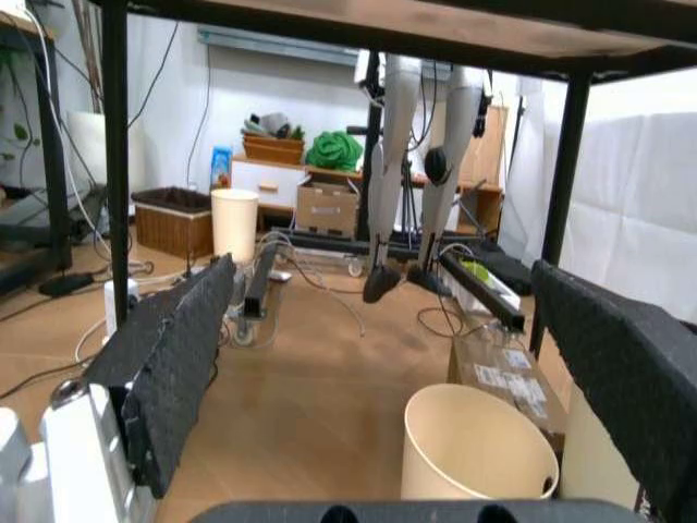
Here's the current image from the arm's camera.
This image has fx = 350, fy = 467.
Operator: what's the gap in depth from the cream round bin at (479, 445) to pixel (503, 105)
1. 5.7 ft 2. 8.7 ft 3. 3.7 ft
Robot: 1.
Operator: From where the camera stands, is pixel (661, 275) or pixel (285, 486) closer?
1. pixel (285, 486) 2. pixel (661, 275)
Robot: 1.
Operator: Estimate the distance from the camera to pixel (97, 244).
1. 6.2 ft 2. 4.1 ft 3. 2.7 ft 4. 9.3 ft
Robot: 1.
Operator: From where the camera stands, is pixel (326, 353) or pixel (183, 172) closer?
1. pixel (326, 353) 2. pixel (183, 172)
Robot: 1.
